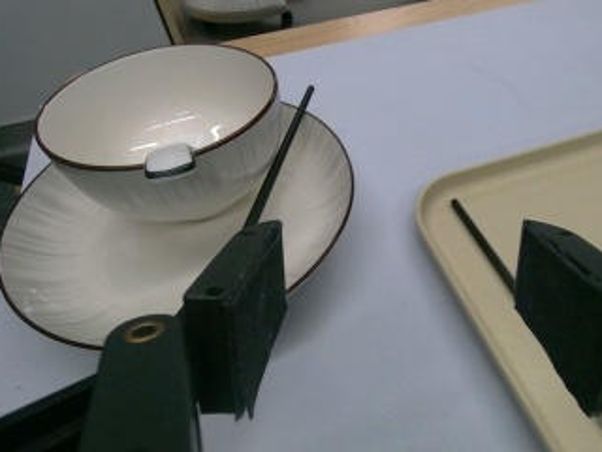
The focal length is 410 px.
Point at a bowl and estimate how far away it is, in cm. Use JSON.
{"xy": [158, 129], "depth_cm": 24.6}
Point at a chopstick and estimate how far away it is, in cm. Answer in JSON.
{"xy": [264, 194], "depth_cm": 20.9}
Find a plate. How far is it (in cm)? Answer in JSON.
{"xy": [100, 268], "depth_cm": 21.9}
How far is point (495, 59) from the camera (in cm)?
35.8
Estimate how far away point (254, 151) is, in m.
0.198
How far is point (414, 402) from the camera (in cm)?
17.6
